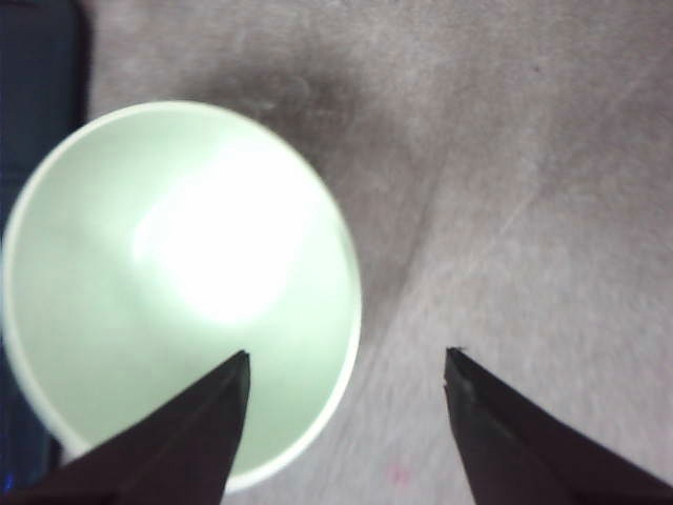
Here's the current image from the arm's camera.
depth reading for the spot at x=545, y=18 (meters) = 0.19
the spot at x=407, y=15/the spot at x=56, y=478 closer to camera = spot at x=56, y=478
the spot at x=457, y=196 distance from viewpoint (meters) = 0.20
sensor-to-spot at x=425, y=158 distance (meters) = 0.20
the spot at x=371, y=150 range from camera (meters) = 0.21
